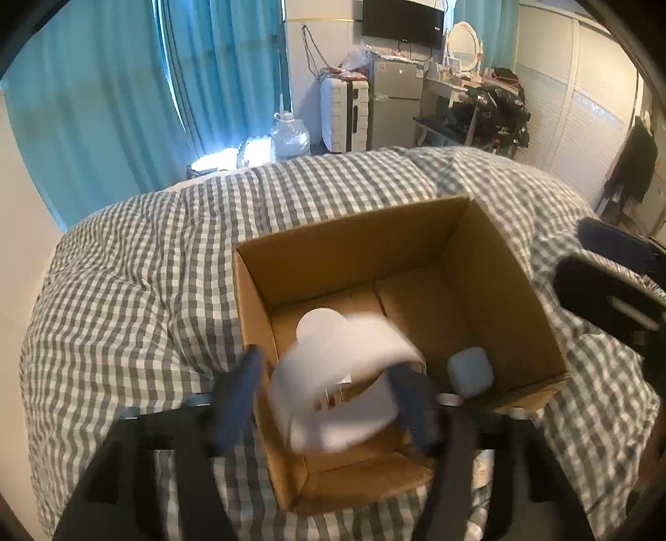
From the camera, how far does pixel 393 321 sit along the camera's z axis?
0.860 feet

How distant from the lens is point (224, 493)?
0.447 feet

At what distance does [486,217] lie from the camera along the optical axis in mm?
195

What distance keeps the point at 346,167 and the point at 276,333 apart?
29.8 cm

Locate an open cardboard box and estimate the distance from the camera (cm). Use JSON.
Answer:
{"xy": [354, 246], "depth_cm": 22.4}

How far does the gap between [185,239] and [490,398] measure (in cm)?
43.4

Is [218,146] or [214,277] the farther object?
[218,146]

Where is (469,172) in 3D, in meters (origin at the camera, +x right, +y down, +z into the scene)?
(0.242, -0.185, 0.342)

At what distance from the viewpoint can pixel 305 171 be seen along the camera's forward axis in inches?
15.60

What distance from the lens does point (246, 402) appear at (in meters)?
0.082

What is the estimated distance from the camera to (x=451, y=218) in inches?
8.91

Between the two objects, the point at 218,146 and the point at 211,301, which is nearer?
the point at 211,301

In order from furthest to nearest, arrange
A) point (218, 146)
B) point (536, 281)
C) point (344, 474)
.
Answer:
point (218, 146) > point (536, 281) > point (344, 474)

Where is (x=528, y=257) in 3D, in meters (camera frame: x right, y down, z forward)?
(0.280, -0.037, 0.264)

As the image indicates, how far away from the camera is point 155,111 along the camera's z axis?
1105 millimetres

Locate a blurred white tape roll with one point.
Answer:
(339, 375)

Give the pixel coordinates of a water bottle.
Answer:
(289, 135)

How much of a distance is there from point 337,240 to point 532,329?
0.610 ft

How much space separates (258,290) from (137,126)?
57.81 inches

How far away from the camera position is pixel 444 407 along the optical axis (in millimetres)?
73
